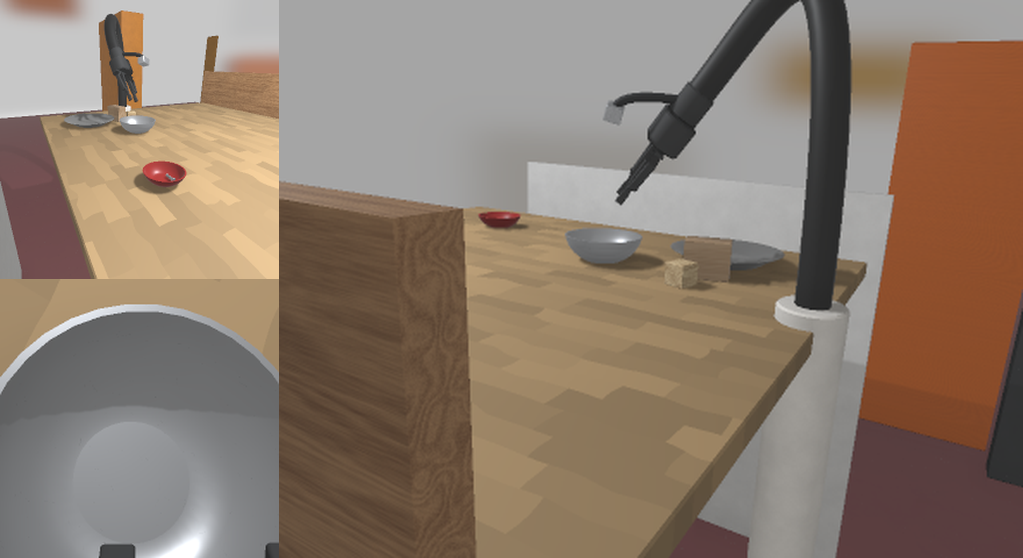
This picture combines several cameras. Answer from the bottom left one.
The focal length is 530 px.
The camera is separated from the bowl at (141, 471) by 232 mm.
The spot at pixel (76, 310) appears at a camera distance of 241 mm.
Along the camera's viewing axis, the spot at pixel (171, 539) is 230 mm out.
